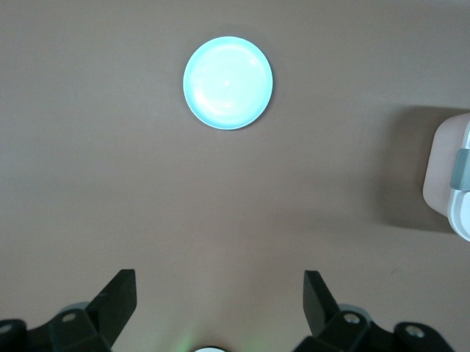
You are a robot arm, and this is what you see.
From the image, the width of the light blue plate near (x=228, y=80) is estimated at 18.4cm.
